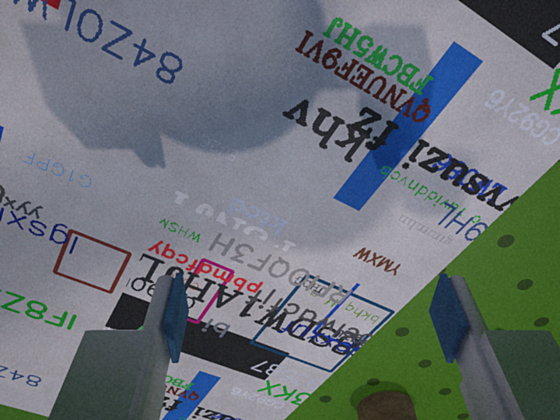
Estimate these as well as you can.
(1) Estimate how far the point at (33, 159) lies from the point at (447, 141) in the physical scene.
Solution: 14.4cm
(2) Estimate how far the point at (232, 174) lies from the point at (398, 223) in the physical scene.
Solution: 6.7cm
(3) Estimate how far the point at (464, 229) lies from the point at (93, 260) in the physical scene.
Solution: 15.0cm
(4) How far is the point at (198, 203) from where the picture was taken?
Solution: 16.7cm
(5) Now determine: the point at (447, 141) or the point at (93, 260), which is farther from the camera?
Solution: the point at (93, 260)
(6) Need depth of the point at (232, 174) from the camera.
Solution: 16.0cm
(7) Estimate how far from the lens the point at (398, 223) is.
Solution: 17.3cm
(8) Please report the distance between the lens and the point at (464, 229).
Solution: 17.5cm
